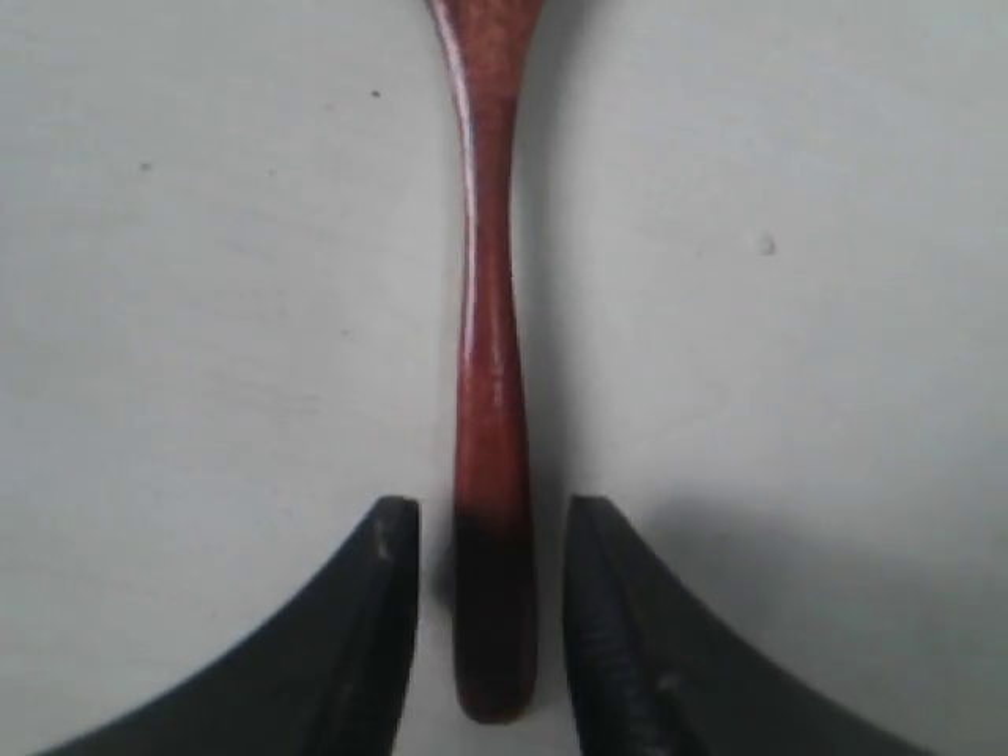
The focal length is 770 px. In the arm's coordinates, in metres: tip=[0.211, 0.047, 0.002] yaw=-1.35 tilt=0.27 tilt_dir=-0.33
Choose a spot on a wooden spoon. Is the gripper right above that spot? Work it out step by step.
Wooden spoon: pixel (484, 32)
Going straight down, the gripper lands at: (491, 534)
Error right in the image ≈ -0.002 m
Error up in the image ≈ 0.080 m
Image right, in the arm's axes = (cos(yaw), sin(yaw)) = (cos(-1.35), sin(-1.35)) = (0.219, -0.976)
Image up, in the arm's axes = (-sin(yaw), cos(yaw)) = (0.976, 0.219)
Move = error right × image right + error up × image up = -0.002 × (0.219, -0.976) + 0.080 × (0.976, 0.219) = (0.078, 0.019) m
Target = tip + move = (0.211, 0.047) + (0.078, 0.019) = (0.289, 0.066) m
Distance to move = √(0.078² + 0.019²) = 0.080 m
Lined up (within 0.02 m)? 0.080 ≥ 0.02, so no
